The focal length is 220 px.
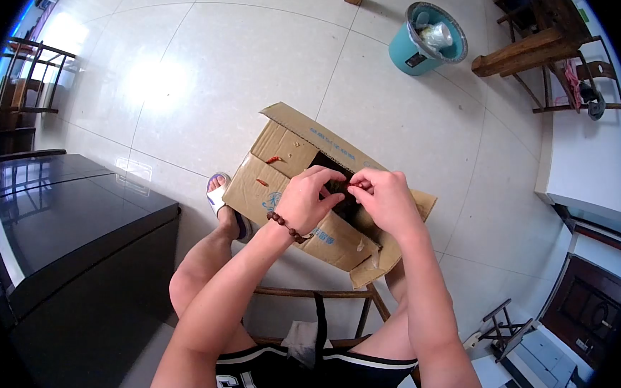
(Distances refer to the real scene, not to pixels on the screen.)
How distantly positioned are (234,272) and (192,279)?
0.111m

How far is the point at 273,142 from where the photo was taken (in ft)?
1.611

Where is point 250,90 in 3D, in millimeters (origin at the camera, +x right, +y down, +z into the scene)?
(-230, -396, 754)

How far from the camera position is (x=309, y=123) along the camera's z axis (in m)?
0.445

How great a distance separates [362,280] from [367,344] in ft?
0.530

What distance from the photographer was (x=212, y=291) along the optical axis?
0.263 m

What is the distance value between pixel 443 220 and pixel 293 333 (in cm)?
78.9

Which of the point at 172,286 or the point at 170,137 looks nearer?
the point at 172,286

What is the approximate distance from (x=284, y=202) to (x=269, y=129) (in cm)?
22.5

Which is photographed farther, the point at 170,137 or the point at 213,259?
the point at 170,137

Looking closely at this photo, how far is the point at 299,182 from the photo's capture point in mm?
336

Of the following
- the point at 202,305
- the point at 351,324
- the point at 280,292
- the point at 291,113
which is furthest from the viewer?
the point at 351,324

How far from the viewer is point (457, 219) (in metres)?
0.864

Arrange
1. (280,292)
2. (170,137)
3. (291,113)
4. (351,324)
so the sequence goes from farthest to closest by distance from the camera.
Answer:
(351,324)
(170,137)
(280,292)
(291,113)

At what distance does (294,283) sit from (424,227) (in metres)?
0.765

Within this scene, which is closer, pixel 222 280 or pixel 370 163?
pixel 222 280

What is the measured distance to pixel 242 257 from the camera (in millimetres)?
296

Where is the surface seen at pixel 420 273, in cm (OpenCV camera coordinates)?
(16.4, 11.9, 28.2)

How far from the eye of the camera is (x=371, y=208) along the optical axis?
32.7cm

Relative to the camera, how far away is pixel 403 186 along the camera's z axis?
0.307m

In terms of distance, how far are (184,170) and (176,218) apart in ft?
0.652

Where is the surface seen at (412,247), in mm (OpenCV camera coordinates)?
(148, 79, 289)

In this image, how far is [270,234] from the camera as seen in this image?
31.3cm
